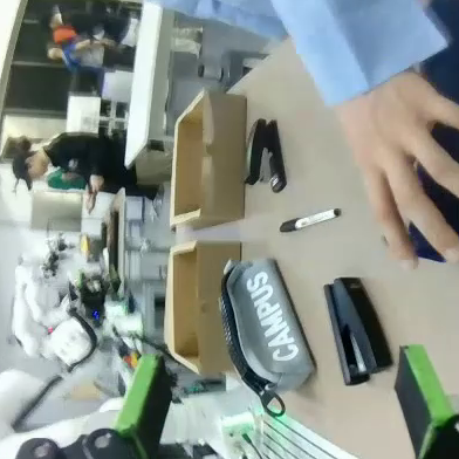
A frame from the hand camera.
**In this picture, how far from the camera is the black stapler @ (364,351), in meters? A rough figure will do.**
0.42 meters

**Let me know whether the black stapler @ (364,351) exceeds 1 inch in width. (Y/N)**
Y

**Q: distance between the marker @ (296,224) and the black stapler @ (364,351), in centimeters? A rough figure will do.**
23 centimeters

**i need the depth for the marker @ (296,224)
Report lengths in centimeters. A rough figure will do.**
59 centimeters

